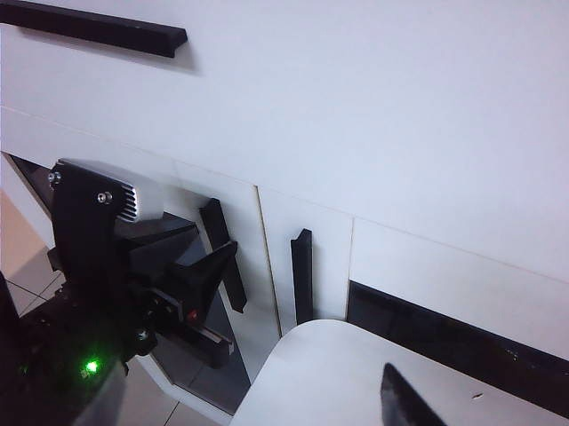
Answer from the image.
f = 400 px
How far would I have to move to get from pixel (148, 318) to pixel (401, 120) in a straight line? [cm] 18.2 cm
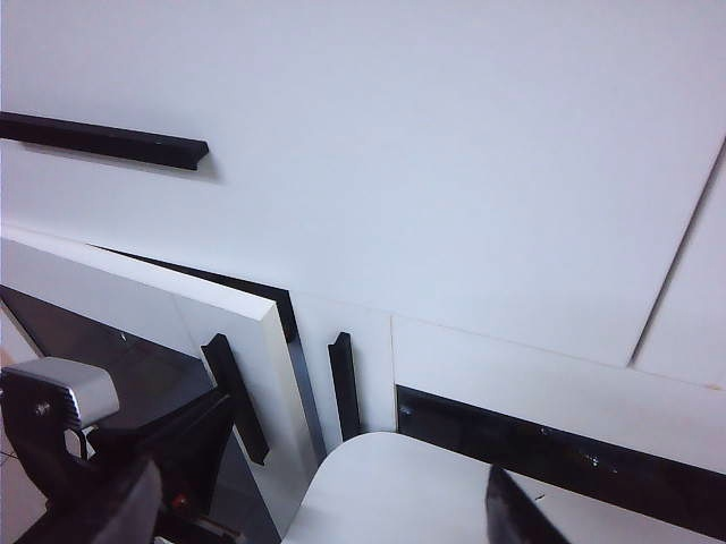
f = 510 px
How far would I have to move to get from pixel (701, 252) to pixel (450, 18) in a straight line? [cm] 13.6 cm
